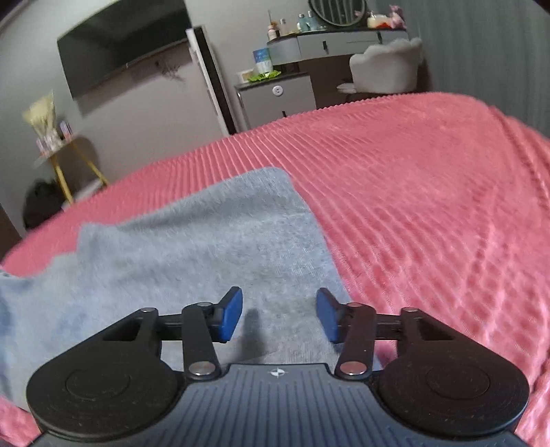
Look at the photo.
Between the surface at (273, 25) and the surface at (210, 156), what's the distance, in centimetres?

138.5

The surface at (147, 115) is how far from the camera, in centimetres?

151.3

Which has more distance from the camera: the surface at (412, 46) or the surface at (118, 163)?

surface at (118, 163)

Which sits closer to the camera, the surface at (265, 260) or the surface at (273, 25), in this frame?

surface at (265, 260)

